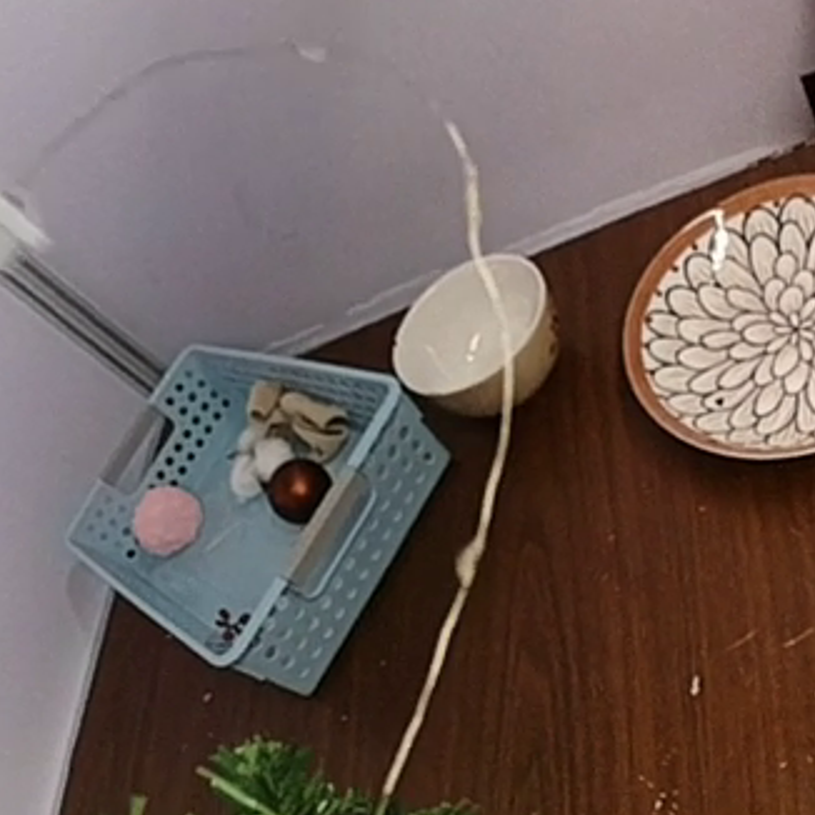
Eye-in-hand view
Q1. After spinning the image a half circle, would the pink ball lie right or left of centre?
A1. right

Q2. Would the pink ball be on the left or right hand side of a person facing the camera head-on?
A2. right

